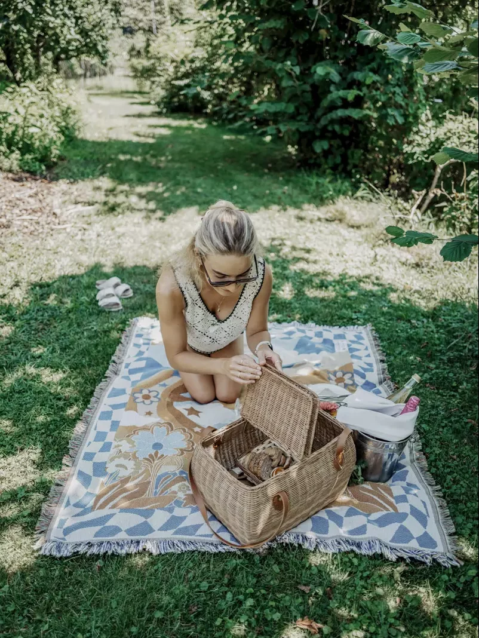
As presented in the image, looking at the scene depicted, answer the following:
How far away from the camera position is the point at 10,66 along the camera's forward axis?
9500 mm

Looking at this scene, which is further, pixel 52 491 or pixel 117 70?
pixel 117 70

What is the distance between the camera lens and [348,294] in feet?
15.8

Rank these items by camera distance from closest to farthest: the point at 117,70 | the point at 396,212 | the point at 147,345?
the point at 147,345, the point at 396,212, the point at 117,70

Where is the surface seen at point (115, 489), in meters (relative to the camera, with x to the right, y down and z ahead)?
(-0.69, 0.95, 2.61)

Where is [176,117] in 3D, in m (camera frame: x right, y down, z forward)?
(-1.90, -6.09, 14.18)

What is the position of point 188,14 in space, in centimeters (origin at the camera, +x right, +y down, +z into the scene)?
(-230, -1370, 2114)

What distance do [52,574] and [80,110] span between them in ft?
37.0

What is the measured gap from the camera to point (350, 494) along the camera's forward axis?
8.52 feet

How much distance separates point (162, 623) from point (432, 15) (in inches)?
99.8

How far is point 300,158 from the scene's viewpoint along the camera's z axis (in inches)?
331

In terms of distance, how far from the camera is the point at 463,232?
560cm

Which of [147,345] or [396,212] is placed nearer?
[147,345]

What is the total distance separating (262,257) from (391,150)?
5.12 metres

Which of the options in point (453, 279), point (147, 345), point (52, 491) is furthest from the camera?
point (453, 279)

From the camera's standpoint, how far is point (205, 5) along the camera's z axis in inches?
283

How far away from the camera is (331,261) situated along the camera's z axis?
549 cm

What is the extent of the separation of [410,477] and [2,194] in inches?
235

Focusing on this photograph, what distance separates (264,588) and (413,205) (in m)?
5.62

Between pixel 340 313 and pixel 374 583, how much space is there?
8.72ft

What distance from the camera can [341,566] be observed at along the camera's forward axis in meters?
2.25

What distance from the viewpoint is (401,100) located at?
6.57 meters

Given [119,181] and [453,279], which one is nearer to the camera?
[453,279]
